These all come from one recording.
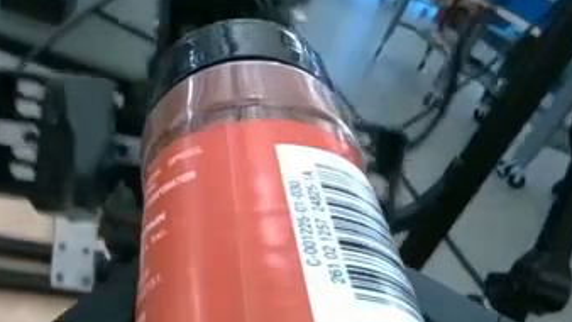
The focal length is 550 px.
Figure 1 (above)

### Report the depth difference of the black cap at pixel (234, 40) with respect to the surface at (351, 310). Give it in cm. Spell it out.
four centimetres

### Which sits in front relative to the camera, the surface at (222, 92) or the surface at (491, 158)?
the surface at (222, 92)

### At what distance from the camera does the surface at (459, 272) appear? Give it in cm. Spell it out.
two hundred eighty-nine centimetres

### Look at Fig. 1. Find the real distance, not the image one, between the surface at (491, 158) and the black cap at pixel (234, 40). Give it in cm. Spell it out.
sixty-one centimetres

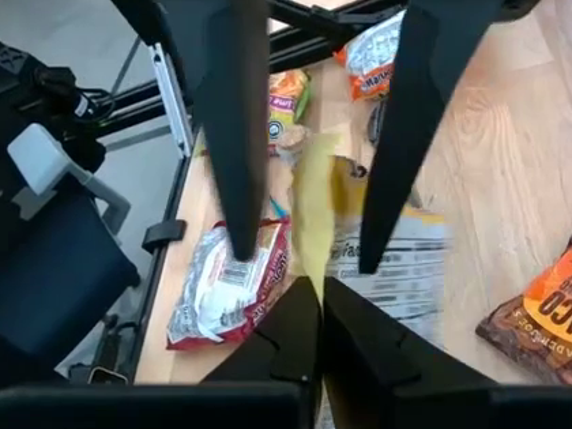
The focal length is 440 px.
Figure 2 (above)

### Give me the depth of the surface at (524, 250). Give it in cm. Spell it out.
thirty-three centimetres

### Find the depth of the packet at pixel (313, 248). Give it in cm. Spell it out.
eleven centimetres

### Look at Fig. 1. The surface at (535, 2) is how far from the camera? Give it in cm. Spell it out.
four hundred sixteen centimetres

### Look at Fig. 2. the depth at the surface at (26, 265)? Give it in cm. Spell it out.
one hundred eighteen centimetres

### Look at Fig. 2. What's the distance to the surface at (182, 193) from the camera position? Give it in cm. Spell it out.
fifty-five centimetres

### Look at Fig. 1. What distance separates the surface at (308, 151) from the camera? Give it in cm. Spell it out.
nine centimetres

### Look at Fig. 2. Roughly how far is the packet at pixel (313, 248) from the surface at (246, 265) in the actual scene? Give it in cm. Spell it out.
twenty-eight centimetres

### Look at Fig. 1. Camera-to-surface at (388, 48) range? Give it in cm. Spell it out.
five hundred fifty-one centimetres

